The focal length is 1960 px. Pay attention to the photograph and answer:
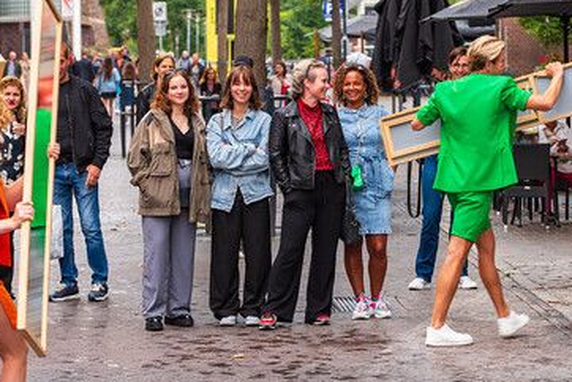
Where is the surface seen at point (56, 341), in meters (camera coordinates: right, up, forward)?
(-1.43, -0.94, 12.18)

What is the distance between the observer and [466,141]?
11.9 metres

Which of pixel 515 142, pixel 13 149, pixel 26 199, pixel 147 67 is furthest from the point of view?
pixel 147 67

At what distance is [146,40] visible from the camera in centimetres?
2936

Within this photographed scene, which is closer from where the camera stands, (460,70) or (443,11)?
(460,70)

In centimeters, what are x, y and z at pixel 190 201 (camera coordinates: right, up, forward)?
(-62, -7, 1279)

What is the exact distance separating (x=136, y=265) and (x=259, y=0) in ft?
11.6

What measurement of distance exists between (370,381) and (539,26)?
51.4 meters

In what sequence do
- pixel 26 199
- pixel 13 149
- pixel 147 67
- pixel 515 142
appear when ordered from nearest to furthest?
pixel 26 199 → pixel 13 149 → pixel 515 142 → pixel 147 67

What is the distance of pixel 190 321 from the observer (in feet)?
42.1

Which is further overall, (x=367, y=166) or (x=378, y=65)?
(x=378, y=65)

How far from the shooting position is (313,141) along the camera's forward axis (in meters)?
12.8

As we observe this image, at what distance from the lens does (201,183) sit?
1289cm

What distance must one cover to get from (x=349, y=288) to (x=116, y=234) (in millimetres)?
4953

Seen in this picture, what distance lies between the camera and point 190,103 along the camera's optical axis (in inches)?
517

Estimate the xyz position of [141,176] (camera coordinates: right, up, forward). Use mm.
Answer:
(-949, 98, 12839)

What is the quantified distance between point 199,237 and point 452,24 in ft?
17.2

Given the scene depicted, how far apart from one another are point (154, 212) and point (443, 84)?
2.11 meters

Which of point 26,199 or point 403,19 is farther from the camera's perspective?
point 403,19

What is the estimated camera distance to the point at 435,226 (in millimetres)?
14524

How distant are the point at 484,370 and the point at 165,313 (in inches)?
106

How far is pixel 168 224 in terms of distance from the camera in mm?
12898

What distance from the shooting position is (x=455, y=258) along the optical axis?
11.8 m
